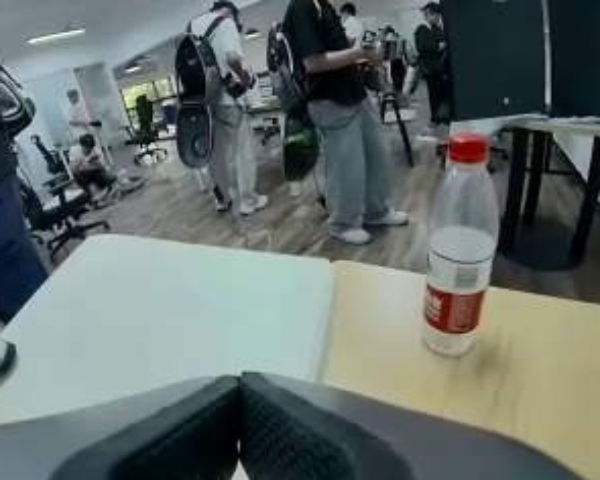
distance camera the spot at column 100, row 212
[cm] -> 303.8 centimeters
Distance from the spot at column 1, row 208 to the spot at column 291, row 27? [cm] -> 134.2 centimeters
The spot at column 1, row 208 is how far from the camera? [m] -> 0.703 meters
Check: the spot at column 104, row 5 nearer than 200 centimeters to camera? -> no
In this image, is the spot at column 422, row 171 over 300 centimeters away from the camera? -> no
